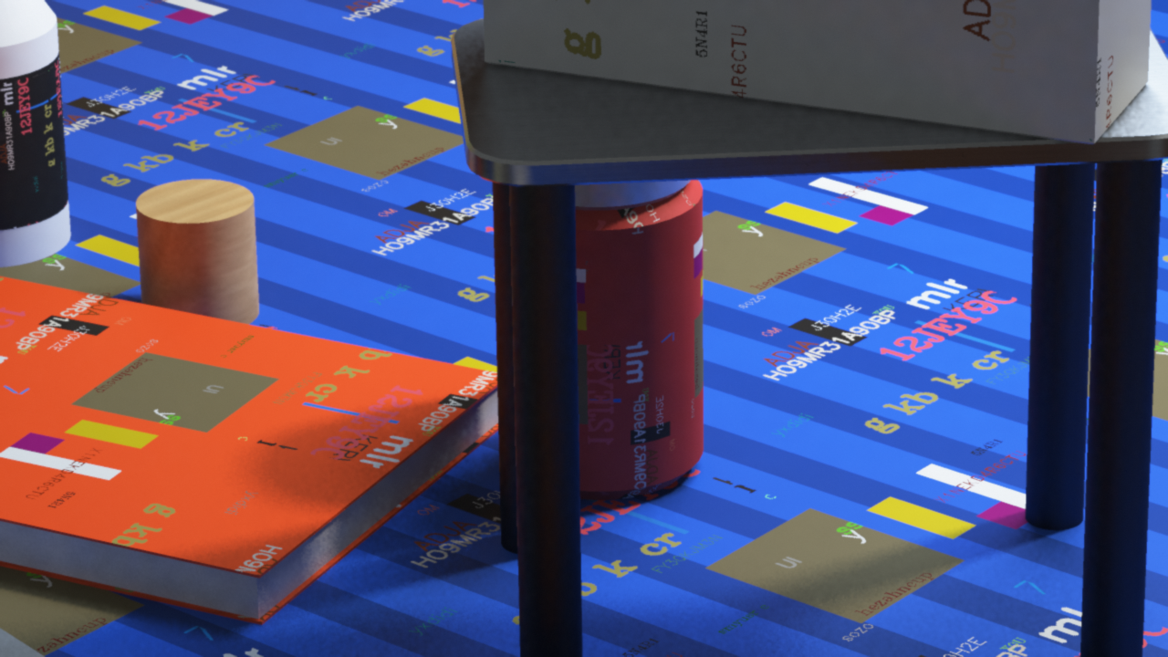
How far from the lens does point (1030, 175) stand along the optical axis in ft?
5.77

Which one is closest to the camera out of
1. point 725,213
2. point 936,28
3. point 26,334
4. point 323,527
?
point 936,28

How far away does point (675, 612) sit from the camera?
4.662 ft

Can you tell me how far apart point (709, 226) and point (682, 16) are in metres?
0.39

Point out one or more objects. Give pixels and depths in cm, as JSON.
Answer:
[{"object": "cylinder", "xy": [199, 249], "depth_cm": 161.3}]

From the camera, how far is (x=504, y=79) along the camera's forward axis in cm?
135.4

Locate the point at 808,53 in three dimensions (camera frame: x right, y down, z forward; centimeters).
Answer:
(6.6, -8.1, 132.2)

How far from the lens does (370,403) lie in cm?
152.8

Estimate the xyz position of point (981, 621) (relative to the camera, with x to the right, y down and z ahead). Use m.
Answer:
(0.125, 0.093, 1.412)

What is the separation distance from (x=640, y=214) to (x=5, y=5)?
0.32m

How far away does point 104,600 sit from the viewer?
143.4 cm

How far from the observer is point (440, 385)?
154.1 cm

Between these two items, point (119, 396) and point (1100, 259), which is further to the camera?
point (119, 396)

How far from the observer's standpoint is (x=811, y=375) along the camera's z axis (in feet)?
5.21

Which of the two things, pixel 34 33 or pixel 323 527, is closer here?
pixel 323 527

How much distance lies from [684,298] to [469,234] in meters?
0.25

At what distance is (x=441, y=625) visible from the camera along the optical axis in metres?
1.42

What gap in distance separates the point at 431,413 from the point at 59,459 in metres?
0.13
